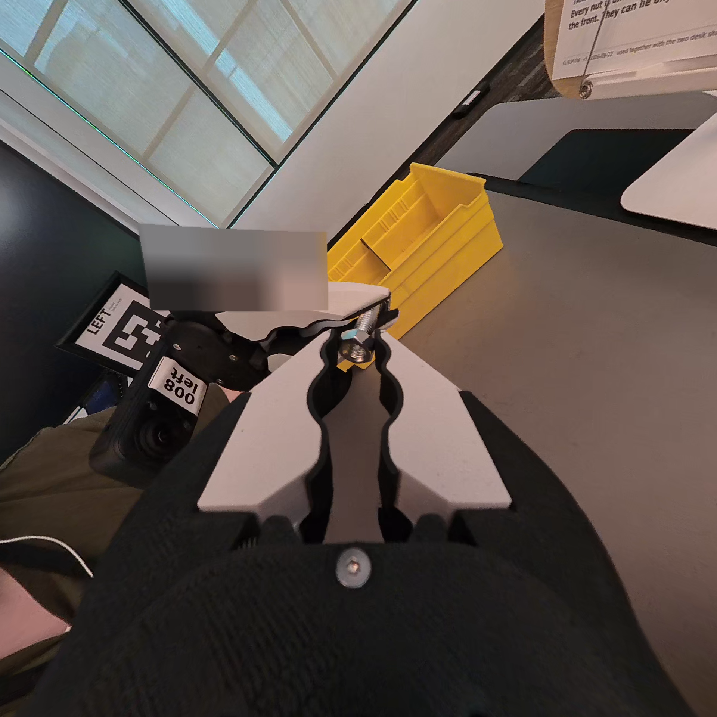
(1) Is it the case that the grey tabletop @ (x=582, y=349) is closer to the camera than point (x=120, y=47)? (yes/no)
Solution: yes
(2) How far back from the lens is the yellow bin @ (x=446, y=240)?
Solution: It's about 37.4 cm away.
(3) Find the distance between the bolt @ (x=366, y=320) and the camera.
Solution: Around 15.0 cm.
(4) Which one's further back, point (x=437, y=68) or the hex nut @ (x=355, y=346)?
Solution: Point (x=437, y=68), by depth.
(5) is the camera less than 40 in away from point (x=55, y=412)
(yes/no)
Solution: no
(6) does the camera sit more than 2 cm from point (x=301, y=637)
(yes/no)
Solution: yes
